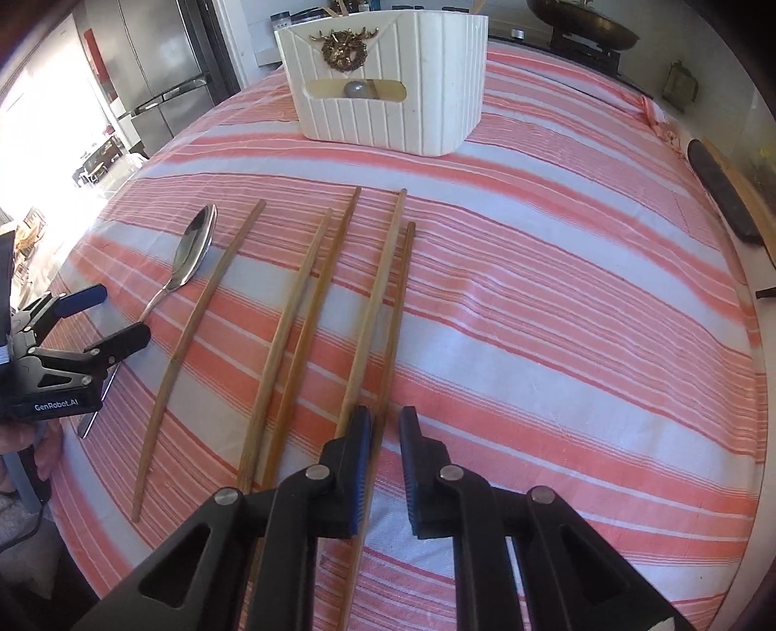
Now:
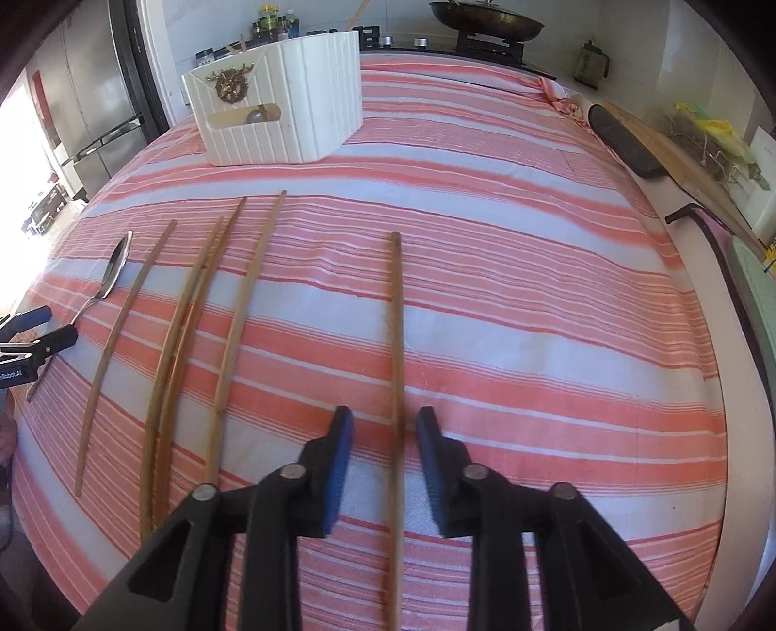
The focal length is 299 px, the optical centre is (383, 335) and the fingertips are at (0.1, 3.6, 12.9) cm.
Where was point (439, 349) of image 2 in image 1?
[580, 425]
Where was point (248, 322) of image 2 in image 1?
[378, 364]
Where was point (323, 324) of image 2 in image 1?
[472, 383]
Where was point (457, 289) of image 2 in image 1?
[599, 356]
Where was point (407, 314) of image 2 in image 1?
[556, 382]
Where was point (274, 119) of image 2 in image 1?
[395, 100]
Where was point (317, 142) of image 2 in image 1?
[443, 135]
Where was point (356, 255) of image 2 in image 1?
[503, 295]
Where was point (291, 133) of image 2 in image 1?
[415, 119]
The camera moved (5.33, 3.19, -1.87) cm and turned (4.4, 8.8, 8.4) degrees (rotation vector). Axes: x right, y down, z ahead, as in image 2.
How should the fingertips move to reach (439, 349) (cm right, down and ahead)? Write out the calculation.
In image 1: (580, 425)
Lens distortion: too large to triangulate
Estimated depth ≈ 14.2 cm
Right of the camera = (x - centre x) · depth / focal length = (439 - 383) · 14.2 / 299 = 2.7 cm
Down from the camera = (y - centre y) · depth / focal length = (349 - 335) · 14.2 / 299 = 0.7 cm
Offset = (right, down, depth) - fingertips = (2.7, 0.7, 14.2) - (0.1, 3.6, 12.9) = (2.6, -2.9, 1.3) cm
Would closing now pinch that exact spot? no
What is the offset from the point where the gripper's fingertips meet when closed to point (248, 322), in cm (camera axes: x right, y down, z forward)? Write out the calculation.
In image 1: (378, 364)
Lens distortion: too large to triangulate
Estimated depth ≈ 15.1 cm
Right of the camera ≈ -7.4 cm
Down from the camera ≈ -0.7 cm
Offset = (right, down, depth) - fingertips = (-7.4, -0.7, 15.1) - (0.1, 3.6, 12.9) = (-7.5, -4.3, 2.2) cm
Would closing now pinch that exact spot? no
